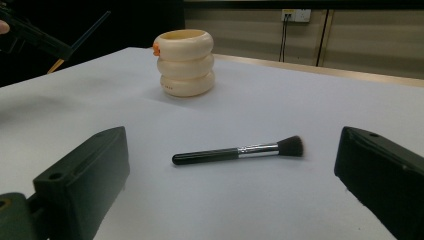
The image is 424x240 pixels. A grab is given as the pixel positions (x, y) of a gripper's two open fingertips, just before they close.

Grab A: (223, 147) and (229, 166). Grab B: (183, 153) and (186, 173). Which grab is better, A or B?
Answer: A

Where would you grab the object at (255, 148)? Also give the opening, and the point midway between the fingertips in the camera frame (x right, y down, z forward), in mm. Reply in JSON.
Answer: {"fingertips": [[235, 146], [238, 165]], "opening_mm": 32, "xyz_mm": [29, 41, 249]}

